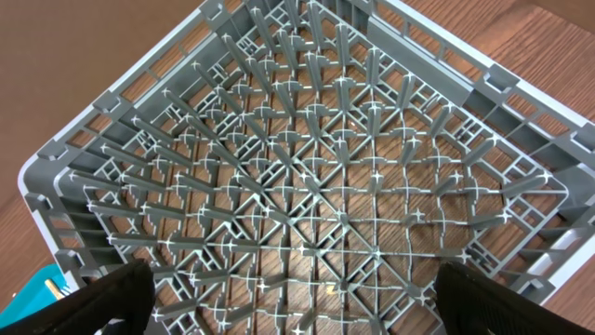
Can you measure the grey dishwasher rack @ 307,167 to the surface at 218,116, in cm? approx. 15.7 centimeters
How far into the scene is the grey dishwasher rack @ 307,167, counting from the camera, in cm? approx. 40.0 centimeters
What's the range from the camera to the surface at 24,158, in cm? approx. 47.8 centimeters
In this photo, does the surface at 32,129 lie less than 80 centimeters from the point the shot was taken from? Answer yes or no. yes
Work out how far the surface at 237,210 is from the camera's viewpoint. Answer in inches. approx. 15.7 inches
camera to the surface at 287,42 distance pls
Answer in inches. approx. 16.2 inches
